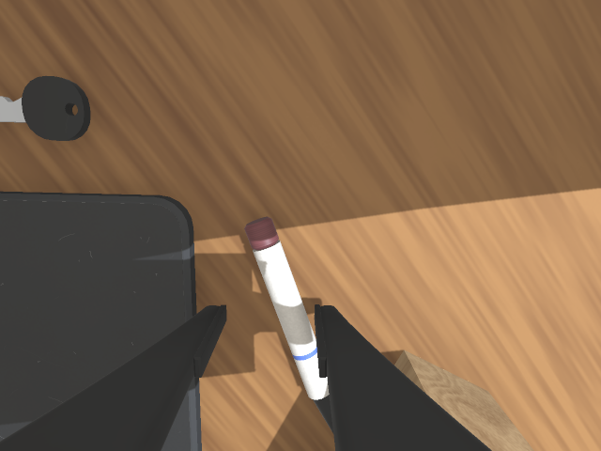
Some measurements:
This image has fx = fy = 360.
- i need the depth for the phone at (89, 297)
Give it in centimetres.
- approximately 11.9 cm
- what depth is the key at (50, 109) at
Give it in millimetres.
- approximately 112 mm
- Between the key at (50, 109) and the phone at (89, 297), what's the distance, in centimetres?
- approximately 6.1 cm
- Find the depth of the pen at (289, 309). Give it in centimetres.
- approximately 11.8 cm
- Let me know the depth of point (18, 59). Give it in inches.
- approximately 4.4 in
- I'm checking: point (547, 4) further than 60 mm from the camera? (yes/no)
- yes
